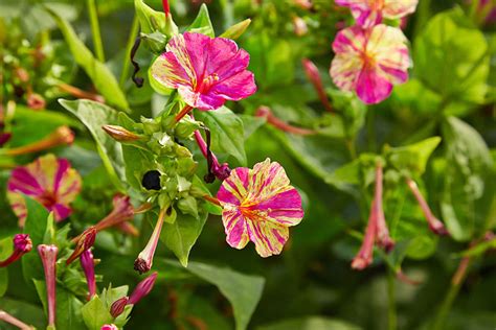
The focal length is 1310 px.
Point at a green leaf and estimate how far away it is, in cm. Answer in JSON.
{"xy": [466, 180], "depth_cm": 58.7}
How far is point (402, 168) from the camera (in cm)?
53.1
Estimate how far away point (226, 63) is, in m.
0.427
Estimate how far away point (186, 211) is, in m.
0.439
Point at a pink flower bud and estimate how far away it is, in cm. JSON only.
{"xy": [49, 278], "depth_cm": 44.3}
